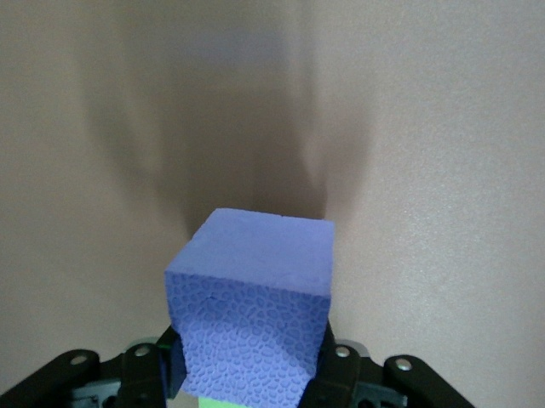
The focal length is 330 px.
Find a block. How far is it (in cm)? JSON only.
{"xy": [249, 282], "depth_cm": 10.8}
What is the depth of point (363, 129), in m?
0.155
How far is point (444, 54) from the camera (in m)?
0.138
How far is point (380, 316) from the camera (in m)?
0.191
